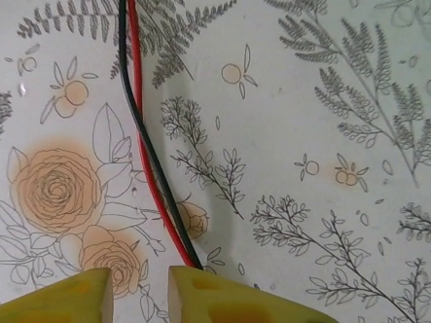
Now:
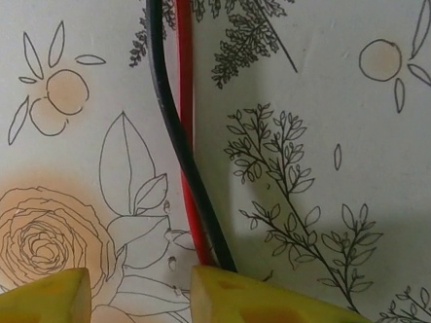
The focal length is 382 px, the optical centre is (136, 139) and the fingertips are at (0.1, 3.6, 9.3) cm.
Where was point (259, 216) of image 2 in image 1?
[181, 159]
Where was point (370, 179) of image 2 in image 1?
[235, 134]
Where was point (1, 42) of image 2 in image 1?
[42, 67]
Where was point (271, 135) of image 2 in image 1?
[184, 112]
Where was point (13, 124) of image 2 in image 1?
[44, 111]
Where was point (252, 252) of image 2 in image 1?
[179, 181]
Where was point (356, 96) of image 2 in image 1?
[222, 91]
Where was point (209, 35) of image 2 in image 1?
[150, 62]
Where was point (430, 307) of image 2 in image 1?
[276, 207]
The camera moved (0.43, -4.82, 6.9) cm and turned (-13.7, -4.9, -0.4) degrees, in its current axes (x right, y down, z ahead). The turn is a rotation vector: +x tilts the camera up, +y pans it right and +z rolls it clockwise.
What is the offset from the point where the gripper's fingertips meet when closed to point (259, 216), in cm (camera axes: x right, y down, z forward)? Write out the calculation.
In image 1: (181, 159)
Lens distortion: small
With the camera's turn undone = (181, 159) rotated by (13.7, 4.9, 0.4) degrees = (216, 67)
Parallax in y = 67 - 216 = -149 px
Pixels from centre = 67 - 139 = -72 px
Depth = (focal length × move down - pixels from centre × move ahead) / parallax = (382 × (-4.82) - (-72) × 6.9) / (-149) = (-1841.24 - (-496.8)) / (-149) = -1344.44 / (-149) = 9.0 cm
Right of the camera = (x - centre x) × depth / focal length = (259 - 136) × 9.0 / 382 = 2.9 cm
Down from the camera = (y - centre y) × depth / focal length = (216 - 139) × 9.0 / 382 = 1.8 cm
From the fingertips = (right, down, depth) - fingertips = (2.9, 1.8, 9.0) - (0.1, 3.6, 9.3) = (2.8, -1.8, -0.3) cm
Between the fingers? maybe
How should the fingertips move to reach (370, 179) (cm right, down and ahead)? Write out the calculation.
In image 1: (235, 134)
Lens distortion: small
With the camera's turn undone = (235, 134) rotated by (13.7, 4.9, 0.4) degrees = (275, 40)
Parallax in y = 40 - 179 = -139 px
Pixels from centre = 40 - 139 = -99 px
Depth = (focal length × move down - pixels from centre × move ahead) / parallax = (382 × (-4.82) - (-99) × 6.9) / (-139) = (-1841.24 - (-683.1)) / (-139) = -1158.14 / (-139) = 8.3 cm
Right of the camera = (x - centre x) × depth / focal length = (370 - 136) × 8.3 / 382 = 5.1 cm
Down from the camera = (y - centre y) × depth / focal length = (179 - 139) × 8.3 / 382 = 0.9 cm
From the fingertips = (right, down, depth) - fingertips = (5.1, 0.9, 8.3) - (0.1, 3.6, 9.3) = (5.0, -2.7, -1.0) cm
Between the fingers? no
